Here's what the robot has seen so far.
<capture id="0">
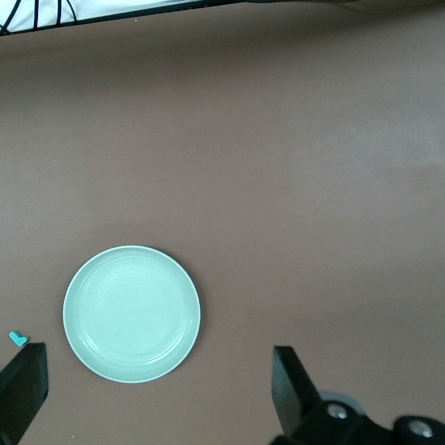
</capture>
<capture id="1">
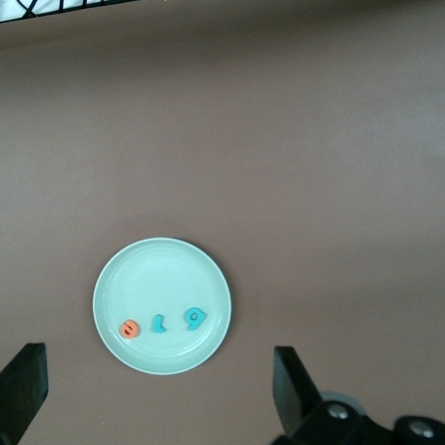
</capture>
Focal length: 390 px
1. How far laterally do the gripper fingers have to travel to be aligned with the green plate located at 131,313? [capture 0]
7.2 centimetres to the left
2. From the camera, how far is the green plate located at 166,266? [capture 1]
57.0 centimetres
